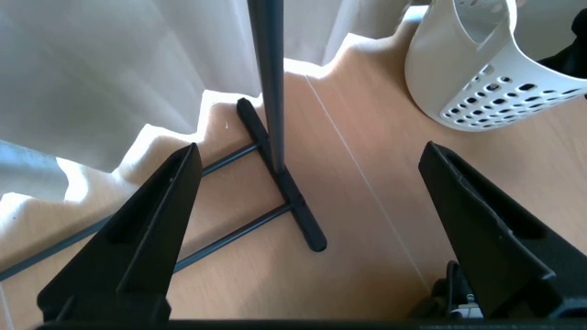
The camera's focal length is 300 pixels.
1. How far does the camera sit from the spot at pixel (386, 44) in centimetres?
That's 82.5cm.
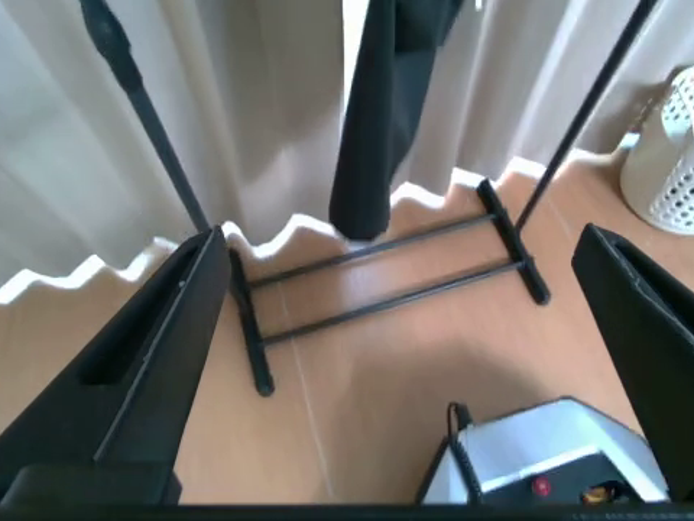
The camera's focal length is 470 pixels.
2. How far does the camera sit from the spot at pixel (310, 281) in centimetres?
That's 130.2cm.
